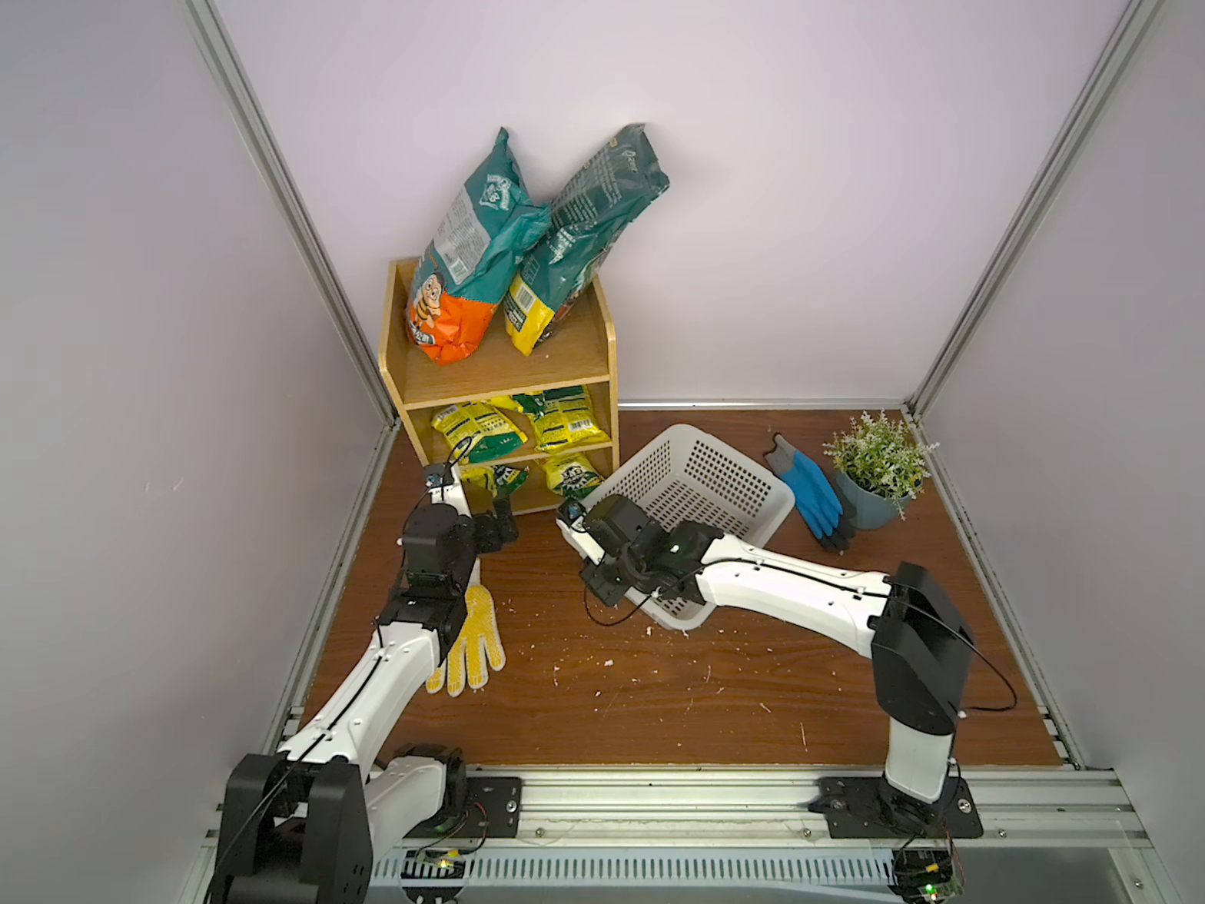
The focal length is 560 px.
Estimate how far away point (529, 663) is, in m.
0.88
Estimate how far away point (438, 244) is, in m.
0.80
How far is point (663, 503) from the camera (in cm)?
105.2
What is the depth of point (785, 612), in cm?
53.9
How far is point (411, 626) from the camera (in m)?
0.59
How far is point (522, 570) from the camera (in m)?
0.99
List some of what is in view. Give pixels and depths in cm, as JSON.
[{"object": "potted green plant", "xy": [881, 466], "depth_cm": 91.4}]
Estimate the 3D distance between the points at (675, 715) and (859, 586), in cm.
44.3
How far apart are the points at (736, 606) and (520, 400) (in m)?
0.50
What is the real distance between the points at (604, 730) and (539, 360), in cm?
56.3
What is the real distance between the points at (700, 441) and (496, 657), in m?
0.52
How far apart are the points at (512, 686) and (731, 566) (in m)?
0.47
